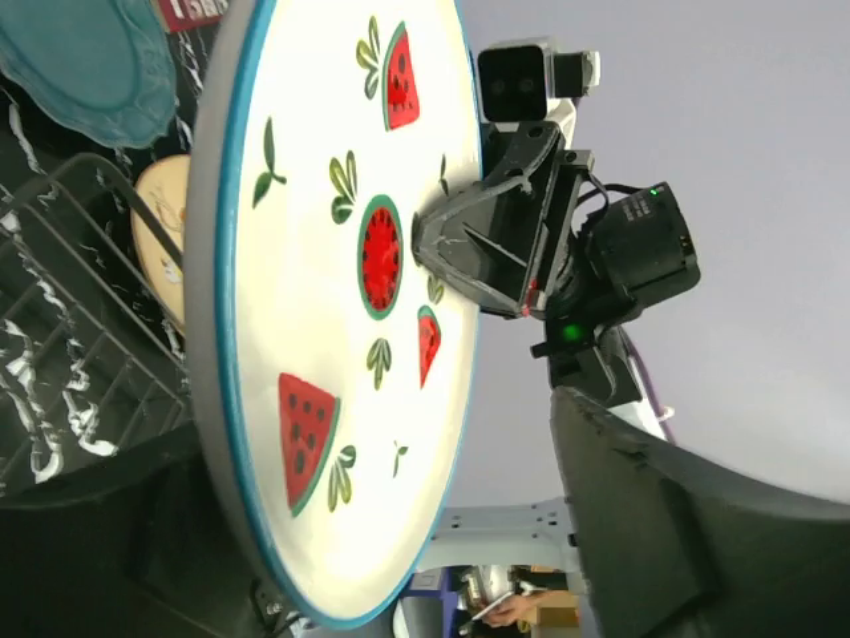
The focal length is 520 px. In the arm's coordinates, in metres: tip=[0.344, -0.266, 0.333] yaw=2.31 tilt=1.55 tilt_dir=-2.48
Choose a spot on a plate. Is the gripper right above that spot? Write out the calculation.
Plate: at (332, 352)
Where the gripper would land: (353, 401)
Gap right in the picture ≈ -0.021 m
Gap up in the picture ≈ 0.004 m
Picture right, in the arm's axes = (cos(yaw), sin(yaw)) = (cos(2.31), sin(2.31)) = (-0.674, 0.739)
Picture up, in the arm's axes = (-sin(yaw), cos(yaw)) = (-0.739, -0.674)
Move = gap right * picture right + gap up * picture up = -0.021 * (-0.674, 0.739) + 0.004 * (-0.739, -0.674) = (0.011, -0.018) m
New position = tip + move = (0.344, -0.266) + (0.011, -0.018) = (0.355, -0.284) m
Distance to move = sqrt(0.011^2 + (-0.018)^2) = 0.021 m
Lined up (within 0.02 m)? 0.021 >= 0.02, so no
